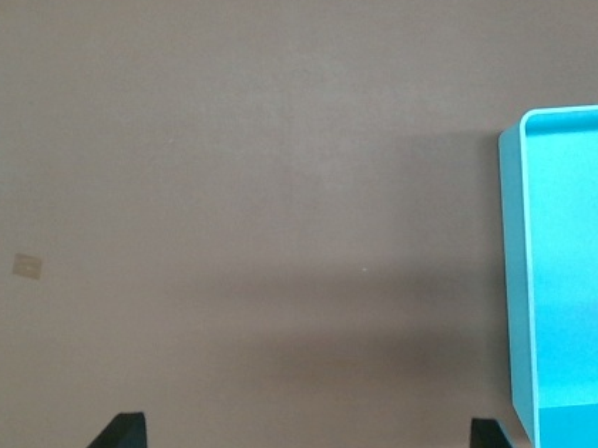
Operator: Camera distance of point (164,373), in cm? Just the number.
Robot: 60.0
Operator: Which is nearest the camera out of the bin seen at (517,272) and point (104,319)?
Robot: bin seen at (517,272)
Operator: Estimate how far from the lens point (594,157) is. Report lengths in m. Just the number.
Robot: 0.540
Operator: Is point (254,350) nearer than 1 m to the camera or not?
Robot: Yes.
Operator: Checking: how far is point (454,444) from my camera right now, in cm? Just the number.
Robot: 58.0
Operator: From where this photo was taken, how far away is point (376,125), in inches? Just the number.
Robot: 22.0
